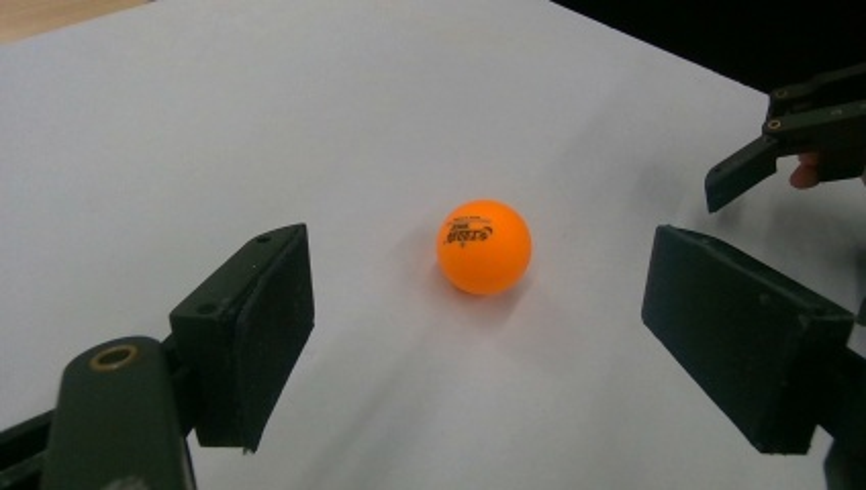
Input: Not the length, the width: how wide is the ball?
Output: 39 millimetres.
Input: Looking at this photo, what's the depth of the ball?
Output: 171 millimetres.
